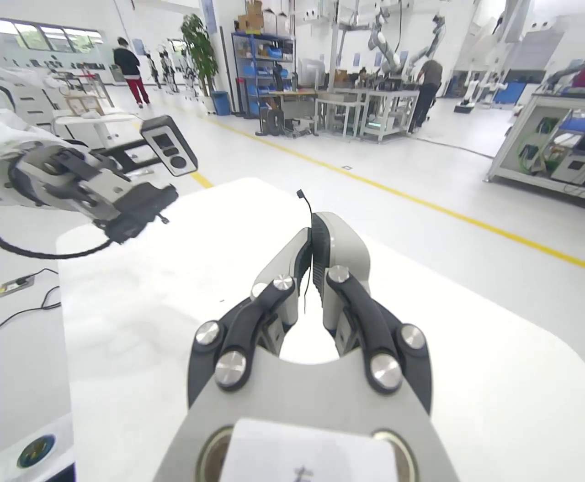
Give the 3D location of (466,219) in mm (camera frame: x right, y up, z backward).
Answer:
(1435, 58, -1868)

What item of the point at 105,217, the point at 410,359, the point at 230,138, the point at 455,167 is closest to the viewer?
the point at 410,359

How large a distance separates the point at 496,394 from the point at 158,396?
472mm

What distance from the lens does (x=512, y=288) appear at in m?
1.26

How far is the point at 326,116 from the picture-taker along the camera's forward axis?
409.8 centimetres

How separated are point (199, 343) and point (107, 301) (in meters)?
0.47

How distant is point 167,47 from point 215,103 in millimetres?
2530

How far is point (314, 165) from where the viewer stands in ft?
9.12

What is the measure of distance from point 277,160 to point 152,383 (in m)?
2.87

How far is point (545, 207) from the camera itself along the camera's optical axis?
205.8 centimetres

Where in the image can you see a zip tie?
[310,211]

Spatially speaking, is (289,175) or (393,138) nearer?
(289,175)

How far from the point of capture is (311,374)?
0.06 metres

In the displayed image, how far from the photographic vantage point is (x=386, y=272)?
0.47 meters

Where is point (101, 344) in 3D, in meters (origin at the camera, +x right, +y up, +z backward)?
(-0.330, -0.188, -0.323)

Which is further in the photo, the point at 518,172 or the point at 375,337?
the point at 518,172

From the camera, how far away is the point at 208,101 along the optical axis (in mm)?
4703

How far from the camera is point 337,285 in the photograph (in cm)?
8.2
